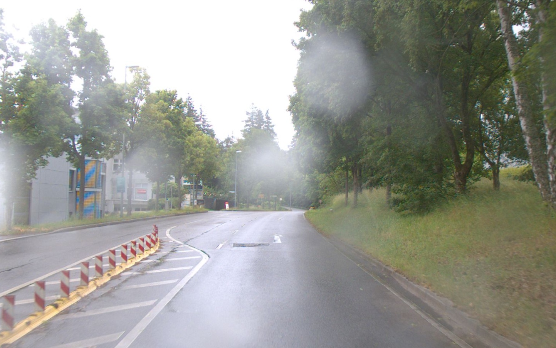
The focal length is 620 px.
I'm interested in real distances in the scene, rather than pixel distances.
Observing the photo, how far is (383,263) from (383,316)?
478 centimetres

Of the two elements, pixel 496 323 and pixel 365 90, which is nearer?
pixel 496 323

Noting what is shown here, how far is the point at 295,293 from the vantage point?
9.58 meters

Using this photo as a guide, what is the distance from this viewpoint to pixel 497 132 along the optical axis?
25743mm

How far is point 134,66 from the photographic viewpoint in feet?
129

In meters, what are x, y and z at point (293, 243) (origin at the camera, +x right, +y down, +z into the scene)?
(0.49, 2.14, 20.05)

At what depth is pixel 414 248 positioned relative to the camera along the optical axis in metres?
13.9

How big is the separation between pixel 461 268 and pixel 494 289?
7.41ft

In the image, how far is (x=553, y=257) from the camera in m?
9.48

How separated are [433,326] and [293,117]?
55755 mm

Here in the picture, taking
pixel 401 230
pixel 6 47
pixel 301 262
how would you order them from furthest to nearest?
pixel 6 47 → pixel 401 230 → pixel 301 262

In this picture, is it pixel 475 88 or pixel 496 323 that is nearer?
pixel 496 323

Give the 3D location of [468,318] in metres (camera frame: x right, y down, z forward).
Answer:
(2.20, 1.59, 7.12)

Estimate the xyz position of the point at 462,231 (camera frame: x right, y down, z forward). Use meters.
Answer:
(4.51, 1.33, 15.05)

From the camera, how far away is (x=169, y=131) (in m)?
48.4

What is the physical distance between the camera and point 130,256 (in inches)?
480

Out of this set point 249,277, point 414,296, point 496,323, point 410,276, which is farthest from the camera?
point 249,277

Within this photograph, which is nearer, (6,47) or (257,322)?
(257,322)

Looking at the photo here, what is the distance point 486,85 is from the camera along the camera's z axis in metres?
20.3

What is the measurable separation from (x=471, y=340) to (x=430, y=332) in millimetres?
518

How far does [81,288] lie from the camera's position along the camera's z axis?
8879mm

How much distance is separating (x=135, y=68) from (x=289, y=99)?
27.7 meters

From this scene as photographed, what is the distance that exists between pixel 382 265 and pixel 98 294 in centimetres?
551
